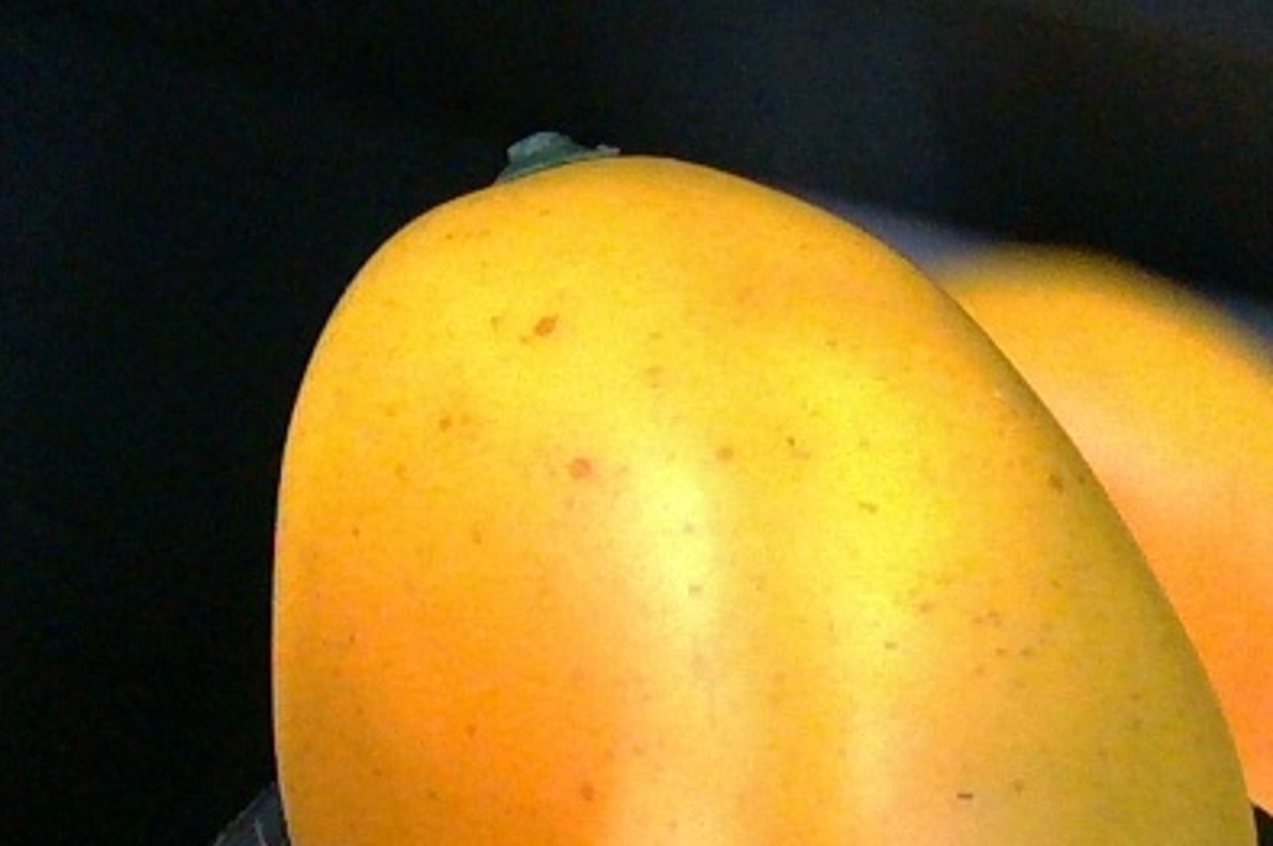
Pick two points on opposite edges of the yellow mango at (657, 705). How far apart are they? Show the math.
Actual size ≈ 5.7 cm
Edges: (273, 705), (1216, 705)
Size in the image = 1216 − 273 = 943 px
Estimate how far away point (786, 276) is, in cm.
7.4
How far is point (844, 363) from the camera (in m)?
0.072
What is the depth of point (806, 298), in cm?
7.4
